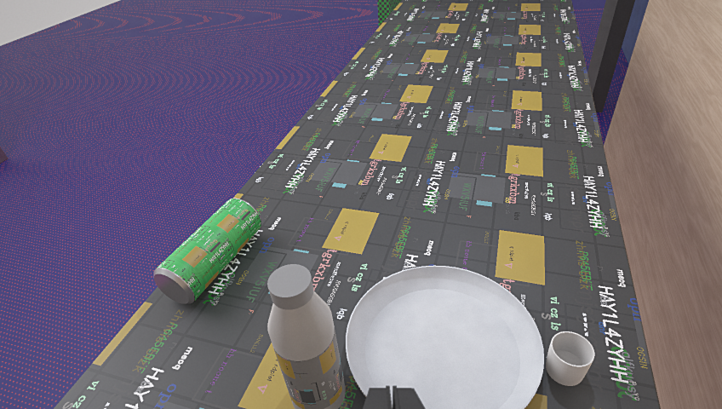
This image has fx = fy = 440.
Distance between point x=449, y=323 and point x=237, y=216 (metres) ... 0.270m
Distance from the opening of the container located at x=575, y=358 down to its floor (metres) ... 0.026m
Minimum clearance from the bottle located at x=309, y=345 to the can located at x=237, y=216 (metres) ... 0.145m
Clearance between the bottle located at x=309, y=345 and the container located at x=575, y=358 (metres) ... 0.180m
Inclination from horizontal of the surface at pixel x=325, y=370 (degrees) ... 90 degrees
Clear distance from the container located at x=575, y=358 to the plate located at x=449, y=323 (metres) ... 0.004m
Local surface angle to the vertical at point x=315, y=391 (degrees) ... 0 degrees
